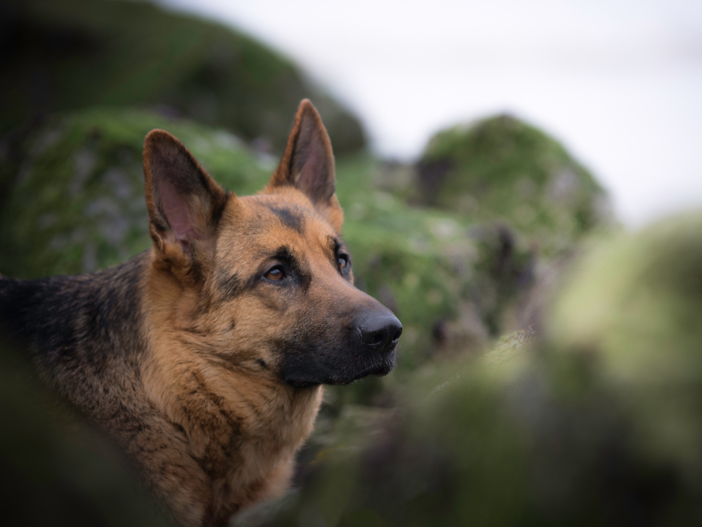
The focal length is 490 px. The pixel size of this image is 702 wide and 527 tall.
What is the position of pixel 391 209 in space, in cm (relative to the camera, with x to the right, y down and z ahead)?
(67, -90, 836)

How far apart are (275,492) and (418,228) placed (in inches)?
193

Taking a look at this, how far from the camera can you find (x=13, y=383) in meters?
2.41

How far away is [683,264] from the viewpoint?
1.63 metres

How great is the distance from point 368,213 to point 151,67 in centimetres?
1092

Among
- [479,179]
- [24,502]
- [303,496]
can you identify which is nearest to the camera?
[24,502]

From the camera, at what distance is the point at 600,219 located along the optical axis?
9.40 m

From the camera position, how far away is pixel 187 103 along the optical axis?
1462 cm

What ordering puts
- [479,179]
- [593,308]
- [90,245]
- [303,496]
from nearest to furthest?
[593,308], [303,496], [90,245], [479,179]

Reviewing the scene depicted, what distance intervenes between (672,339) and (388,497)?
1.07m

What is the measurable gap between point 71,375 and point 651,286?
372 cm

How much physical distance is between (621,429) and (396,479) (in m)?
0.77

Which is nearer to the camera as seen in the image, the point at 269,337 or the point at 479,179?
the point at 269,337

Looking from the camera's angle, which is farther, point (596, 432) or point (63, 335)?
point (63, 335)

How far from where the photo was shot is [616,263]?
1791 mm

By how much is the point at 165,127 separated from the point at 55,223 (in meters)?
2.40

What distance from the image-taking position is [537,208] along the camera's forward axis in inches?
377

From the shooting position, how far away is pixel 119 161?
7300 millimetres

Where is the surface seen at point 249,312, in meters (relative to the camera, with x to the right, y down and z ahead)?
(-0.79, 0.38, 3.80)

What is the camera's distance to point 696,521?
4.33 ft

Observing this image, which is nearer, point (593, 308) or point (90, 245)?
point (593, 308)

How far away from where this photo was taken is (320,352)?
3.60 meters

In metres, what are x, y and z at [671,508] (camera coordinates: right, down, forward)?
(0.86, 0.66, 1.35)
